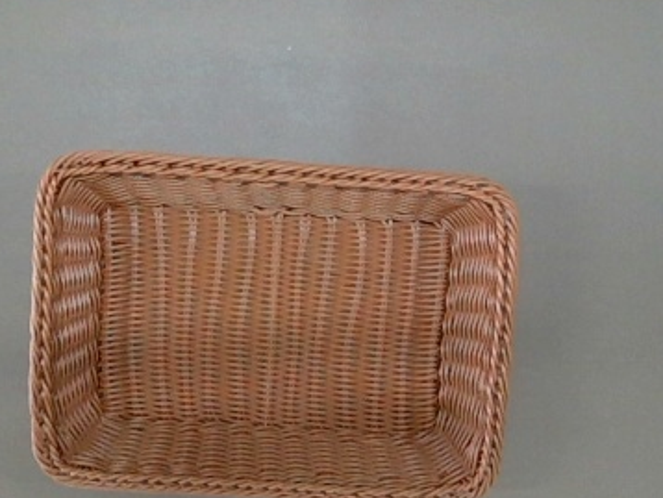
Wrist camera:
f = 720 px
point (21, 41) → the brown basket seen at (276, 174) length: 23.3 centimetres
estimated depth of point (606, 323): 59.6 centimetres
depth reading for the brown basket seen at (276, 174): 49.8 centimetres
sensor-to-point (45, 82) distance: 54.0 centimetres
